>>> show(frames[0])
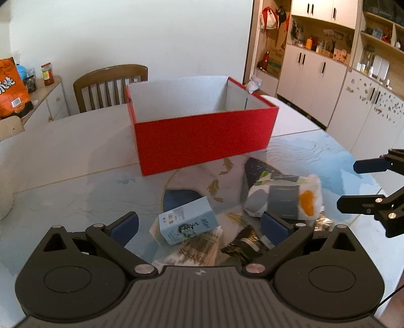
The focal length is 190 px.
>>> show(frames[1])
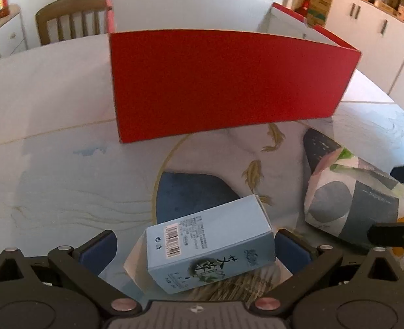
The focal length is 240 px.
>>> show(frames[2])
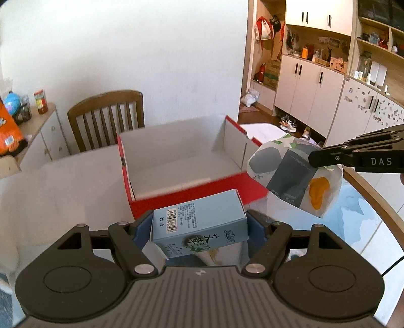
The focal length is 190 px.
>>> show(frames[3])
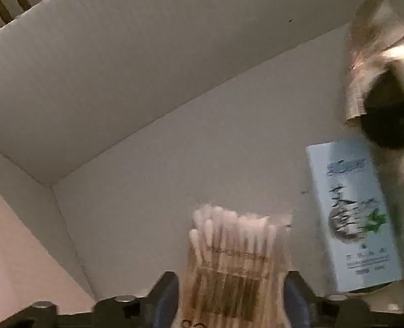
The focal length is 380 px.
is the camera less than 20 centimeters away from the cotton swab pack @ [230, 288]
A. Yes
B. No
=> A. Yes
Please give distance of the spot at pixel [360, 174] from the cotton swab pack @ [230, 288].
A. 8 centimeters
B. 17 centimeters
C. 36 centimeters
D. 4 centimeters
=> A. 8 centimeters
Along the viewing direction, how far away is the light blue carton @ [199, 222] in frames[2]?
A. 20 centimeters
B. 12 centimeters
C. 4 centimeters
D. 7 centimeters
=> B. 12 centimeters
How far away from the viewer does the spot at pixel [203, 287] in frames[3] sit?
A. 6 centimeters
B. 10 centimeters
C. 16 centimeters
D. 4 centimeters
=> C. 16 centimeters
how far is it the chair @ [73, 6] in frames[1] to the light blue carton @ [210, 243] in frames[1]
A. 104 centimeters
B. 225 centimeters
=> A. 104 centimeters
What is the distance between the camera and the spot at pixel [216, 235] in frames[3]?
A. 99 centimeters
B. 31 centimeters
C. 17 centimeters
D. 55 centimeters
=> C. 17 centimeters
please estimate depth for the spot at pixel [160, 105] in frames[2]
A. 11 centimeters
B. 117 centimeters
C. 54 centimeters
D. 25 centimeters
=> B. 117 centimeters
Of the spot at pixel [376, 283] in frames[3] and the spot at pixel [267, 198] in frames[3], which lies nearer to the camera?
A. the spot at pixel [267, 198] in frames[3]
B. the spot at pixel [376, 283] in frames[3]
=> B. the spot at pixel [376, 283] in frames[3]
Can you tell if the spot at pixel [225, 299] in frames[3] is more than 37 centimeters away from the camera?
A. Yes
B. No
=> B. No
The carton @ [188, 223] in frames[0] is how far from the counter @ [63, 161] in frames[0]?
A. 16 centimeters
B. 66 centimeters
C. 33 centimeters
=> C. 33 centimeters
